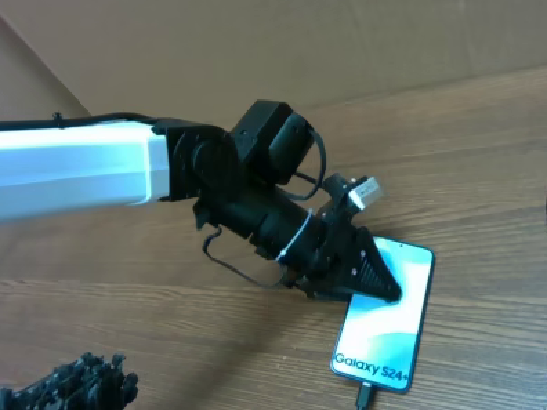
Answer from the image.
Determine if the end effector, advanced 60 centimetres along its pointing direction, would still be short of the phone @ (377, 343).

nope

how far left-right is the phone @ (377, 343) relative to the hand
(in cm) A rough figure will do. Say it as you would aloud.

three centimetres right

